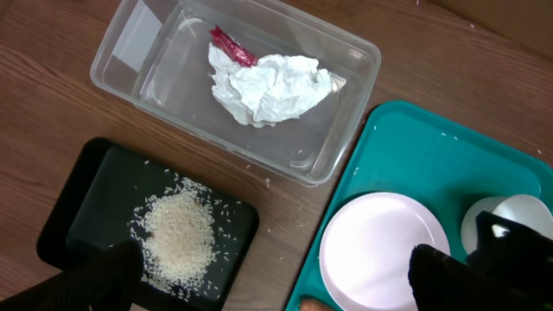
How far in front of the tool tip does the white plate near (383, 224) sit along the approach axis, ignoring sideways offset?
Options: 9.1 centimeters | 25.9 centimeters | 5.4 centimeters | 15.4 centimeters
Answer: 25.9 centimeters
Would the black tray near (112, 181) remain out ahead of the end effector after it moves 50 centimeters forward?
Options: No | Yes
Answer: No
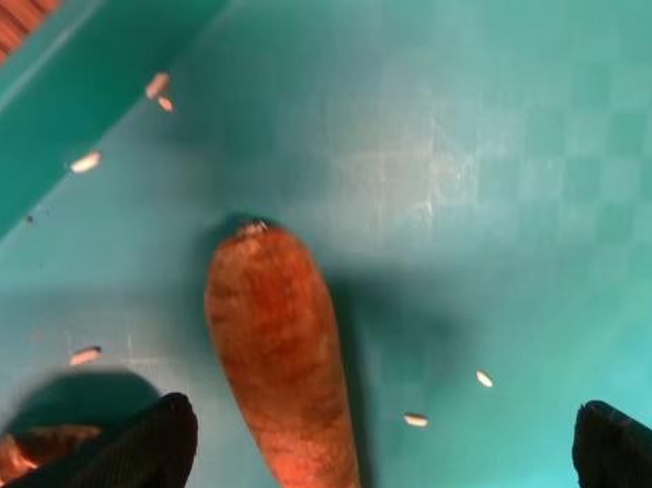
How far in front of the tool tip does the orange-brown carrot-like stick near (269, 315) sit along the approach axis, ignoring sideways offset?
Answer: 1.0 centimeters
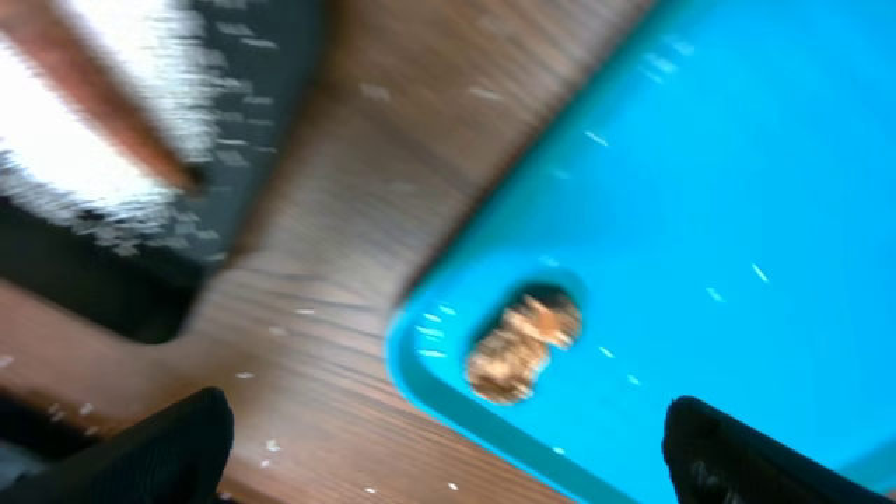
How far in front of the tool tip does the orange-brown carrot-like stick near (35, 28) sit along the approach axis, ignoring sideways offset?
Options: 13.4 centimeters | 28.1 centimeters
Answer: 13.4 centimeters
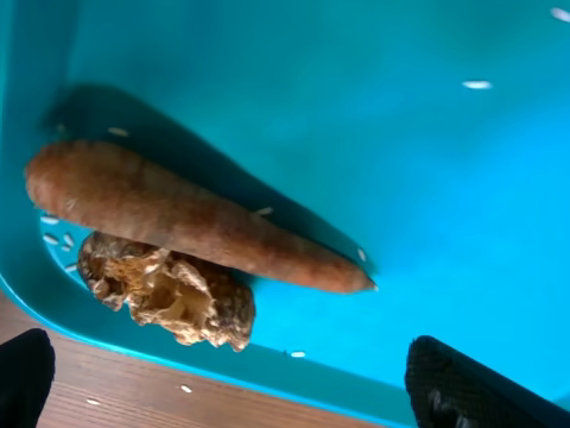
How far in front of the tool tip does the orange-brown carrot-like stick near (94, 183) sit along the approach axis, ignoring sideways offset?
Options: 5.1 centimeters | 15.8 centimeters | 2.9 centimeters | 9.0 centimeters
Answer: 2.9 centimeters
